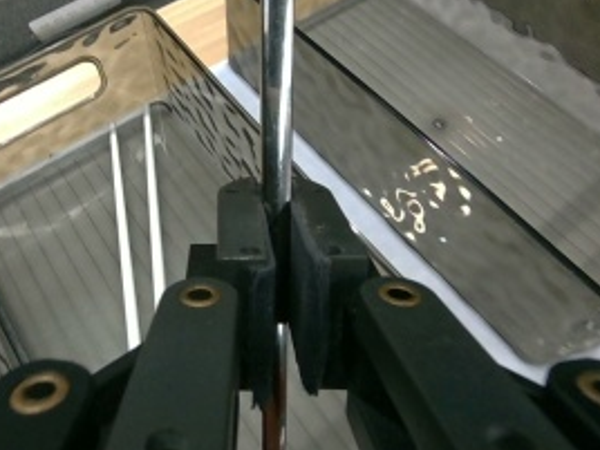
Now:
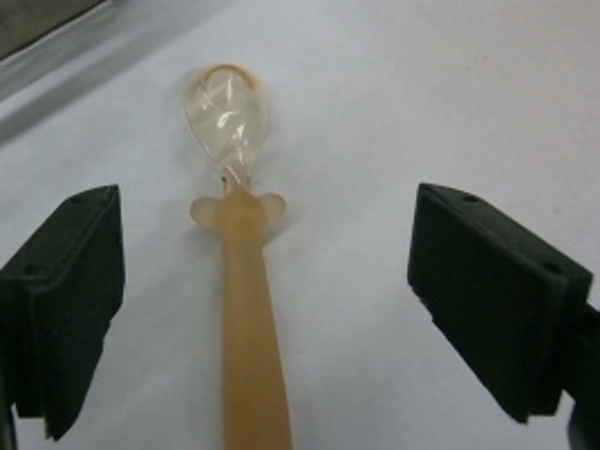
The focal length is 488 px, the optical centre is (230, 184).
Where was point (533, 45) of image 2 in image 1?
out of view
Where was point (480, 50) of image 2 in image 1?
out of view
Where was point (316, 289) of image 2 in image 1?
out of view
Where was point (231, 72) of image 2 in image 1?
out of view
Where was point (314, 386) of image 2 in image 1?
out of view
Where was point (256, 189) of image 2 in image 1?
out of view
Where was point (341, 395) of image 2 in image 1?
out of view
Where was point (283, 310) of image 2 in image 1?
out of view
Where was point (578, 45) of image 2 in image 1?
out of view
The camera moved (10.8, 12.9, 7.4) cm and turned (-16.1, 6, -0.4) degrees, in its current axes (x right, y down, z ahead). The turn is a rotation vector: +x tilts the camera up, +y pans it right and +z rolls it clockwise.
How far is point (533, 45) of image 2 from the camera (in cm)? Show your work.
In image 1: out of view, so can't triangulate
Depth by eye ~ 17.8 cm
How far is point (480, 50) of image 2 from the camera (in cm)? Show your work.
In image 1: out of view, so can't triangulate
Depth by eye ~ 17.6 cm
